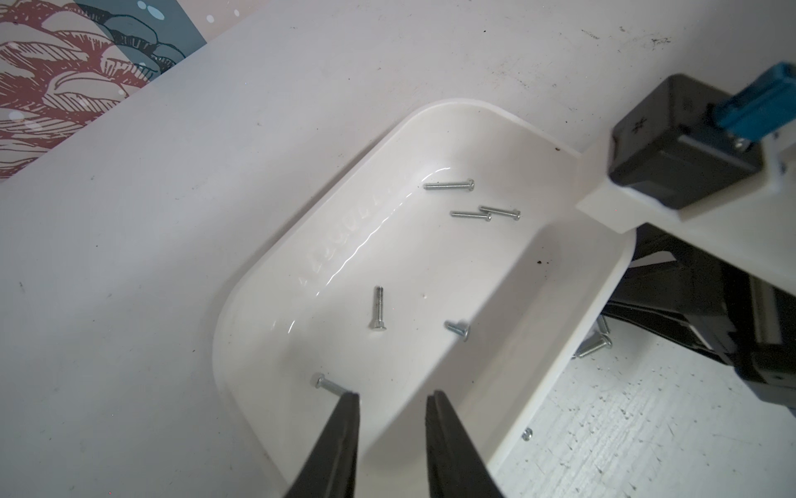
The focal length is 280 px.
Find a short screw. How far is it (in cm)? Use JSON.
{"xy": [485, 216], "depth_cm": 24.1}
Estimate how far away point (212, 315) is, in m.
0.241
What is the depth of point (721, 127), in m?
0.086
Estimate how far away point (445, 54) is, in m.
0.325
